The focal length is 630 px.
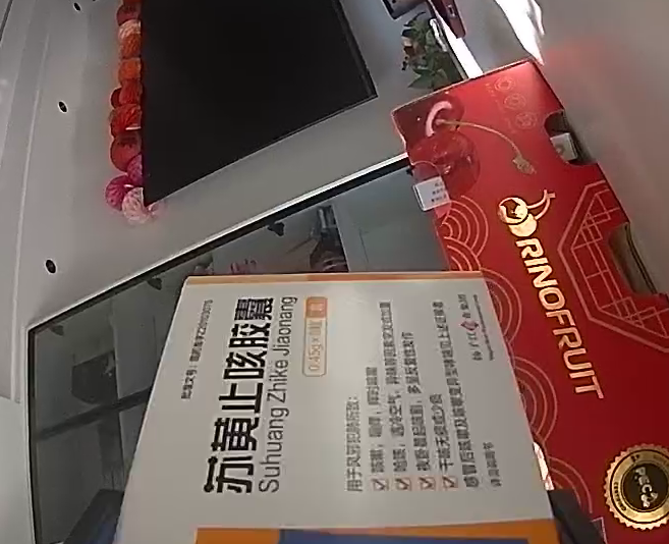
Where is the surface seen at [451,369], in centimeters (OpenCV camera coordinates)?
(2.5, 2.1, 13.2)

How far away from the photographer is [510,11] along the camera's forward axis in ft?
1.11

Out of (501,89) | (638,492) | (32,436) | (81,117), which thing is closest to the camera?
(638,492)

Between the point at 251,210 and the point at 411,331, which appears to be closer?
the point at 411,331

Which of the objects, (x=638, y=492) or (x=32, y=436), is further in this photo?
(x=32, y=436)

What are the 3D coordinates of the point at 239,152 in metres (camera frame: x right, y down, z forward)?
(-0.382, -0.489, 2.493)

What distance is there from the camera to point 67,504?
6.327 ft

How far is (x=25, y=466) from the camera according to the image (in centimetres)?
206.1

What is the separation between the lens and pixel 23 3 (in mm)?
3392

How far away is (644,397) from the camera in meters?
0.24

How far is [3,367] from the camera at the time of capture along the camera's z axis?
7.301ft

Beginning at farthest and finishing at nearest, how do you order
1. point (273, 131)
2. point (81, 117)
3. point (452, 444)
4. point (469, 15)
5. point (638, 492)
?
point (81, 117) → point (273, 131) → point (469, 15) → point (638, 492) → point (452, 444)

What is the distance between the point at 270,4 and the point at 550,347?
3.01m

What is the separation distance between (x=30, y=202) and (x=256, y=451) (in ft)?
9.79

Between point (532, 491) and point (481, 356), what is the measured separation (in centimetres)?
3.9

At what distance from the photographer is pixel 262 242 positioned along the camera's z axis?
2.07 metres

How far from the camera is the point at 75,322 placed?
89.56 inches

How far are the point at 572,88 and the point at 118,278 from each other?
7.812ft

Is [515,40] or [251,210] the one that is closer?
[515,40]

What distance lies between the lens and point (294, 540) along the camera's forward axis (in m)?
0.10

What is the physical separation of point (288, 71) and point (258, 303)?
261.4 centimetres

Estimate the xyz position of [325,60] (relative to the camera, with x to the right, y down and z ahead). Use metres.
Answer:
(-0.039, -0.904, 2.565)

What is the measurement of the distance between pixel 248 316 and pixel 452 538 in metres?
0.08
